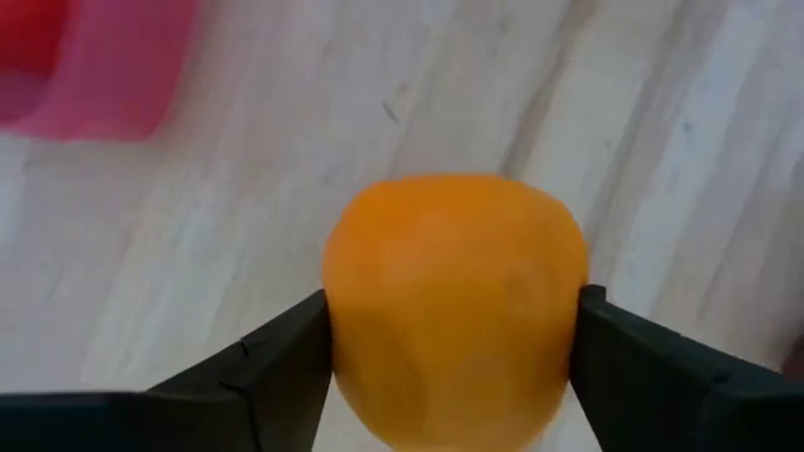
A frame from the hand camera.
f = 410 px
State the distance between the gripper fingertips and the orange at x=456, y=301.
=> 24 millimetres
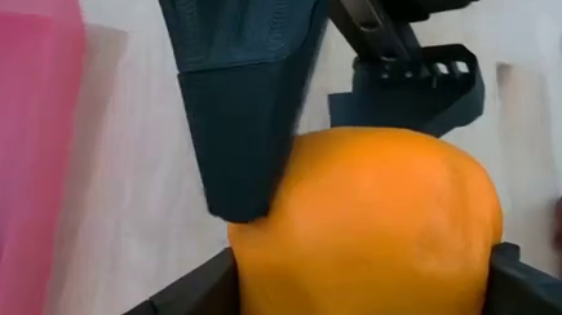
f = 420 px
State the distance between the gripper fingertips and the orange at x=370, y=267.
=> 25 millimetres
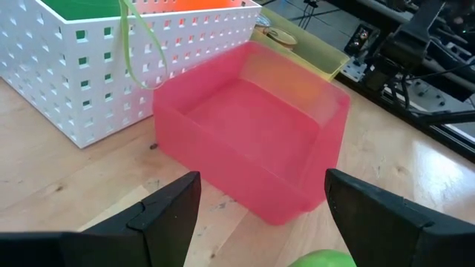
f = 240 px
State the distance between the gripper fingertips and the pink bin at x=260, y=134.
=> 229 millimetres
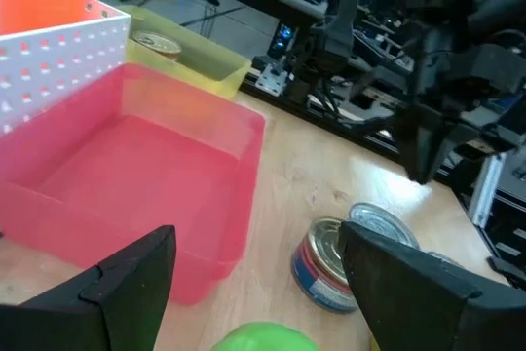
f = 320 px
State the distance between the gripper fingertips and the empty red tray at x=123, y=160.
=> 271 millimetres
